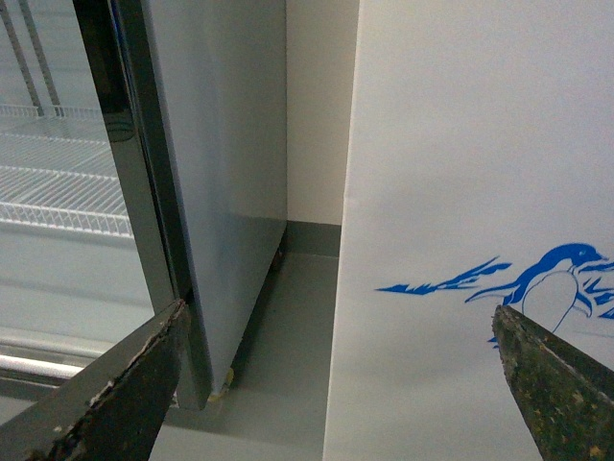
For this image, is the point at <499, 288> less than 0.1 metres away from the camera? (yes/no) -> no
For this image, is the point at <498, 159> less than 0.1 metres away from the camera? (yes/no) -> no
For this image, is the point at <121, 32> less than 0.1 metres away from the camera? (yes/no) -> no
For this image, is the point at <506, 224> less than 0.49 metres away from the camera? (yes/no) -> yes
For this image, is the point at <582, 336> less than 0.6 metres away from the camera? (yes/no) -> yes
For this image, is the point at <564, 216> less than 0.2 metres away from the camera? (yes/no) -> no
